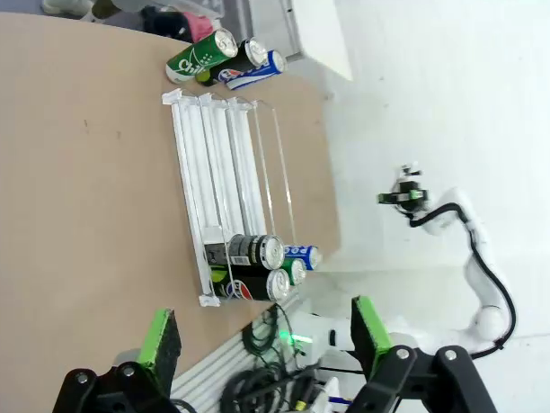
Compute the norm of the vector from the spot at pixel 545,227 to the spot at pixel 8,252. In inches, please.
66.1 in

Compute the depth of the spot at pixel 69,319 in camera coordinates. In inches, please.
13.2 in

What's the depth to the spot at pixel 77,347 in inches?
13.3 in

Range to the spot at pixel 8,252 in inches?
9.9 in

